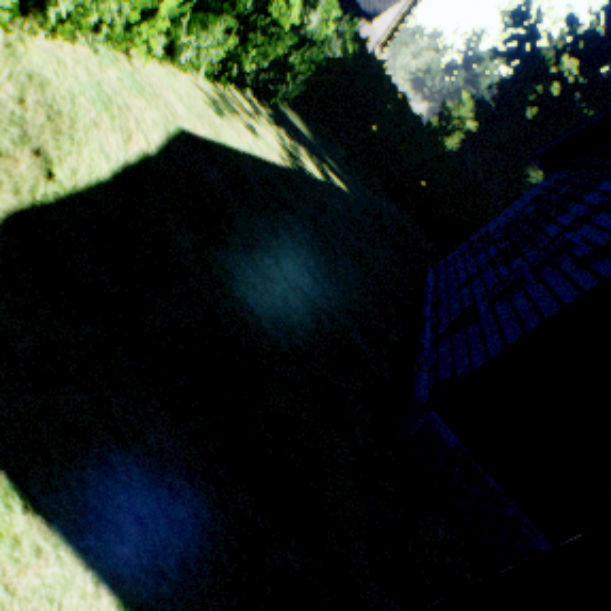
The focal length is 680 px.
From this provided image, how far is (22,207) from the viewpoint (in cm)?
591

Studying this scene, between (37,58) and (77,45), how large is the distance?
1162mm

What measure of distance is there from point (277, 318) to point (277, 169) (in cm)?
462

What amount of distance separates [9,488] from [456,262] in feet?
43.6

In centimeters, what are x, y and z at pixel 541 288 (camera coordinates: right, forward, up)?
(287, 903, 15)

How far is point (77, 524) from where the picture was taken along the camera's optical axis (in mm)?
3944

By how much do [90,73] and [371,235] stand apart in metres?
8.60

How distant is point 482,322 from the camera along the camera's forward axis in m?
9.67

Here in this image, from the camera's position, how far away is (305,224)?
10.6 m

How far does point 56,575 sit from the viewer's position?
11.6 ft

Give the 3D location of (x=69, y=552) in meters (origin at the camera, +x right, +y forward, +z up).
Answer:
(-1.40, 3.74, -1.46)

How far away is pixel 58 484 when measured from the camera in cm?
405

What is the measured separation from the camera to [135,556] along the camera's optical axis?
13.6 feet

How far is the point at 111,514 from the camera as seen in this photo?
13.9 ft

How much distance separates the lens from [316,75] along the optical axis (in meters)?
19.4

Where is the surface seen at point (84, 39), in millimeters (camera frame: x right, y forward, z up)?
(-2495, 7694, 2913)

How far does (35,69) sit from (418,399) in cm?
547
